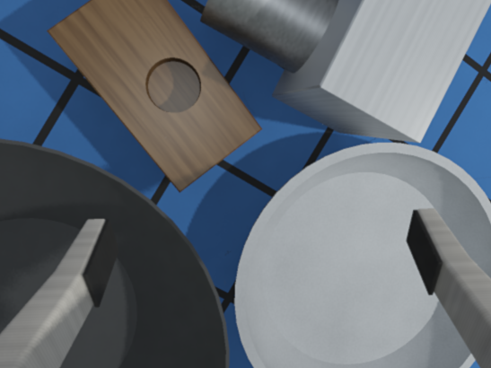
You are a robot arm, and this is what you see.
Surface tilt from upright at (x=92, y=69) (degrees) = 90
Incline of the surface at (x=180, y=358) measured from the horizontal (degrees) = 51
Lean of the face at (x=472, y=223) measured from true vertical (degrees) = 27
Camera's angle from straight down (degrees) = 12
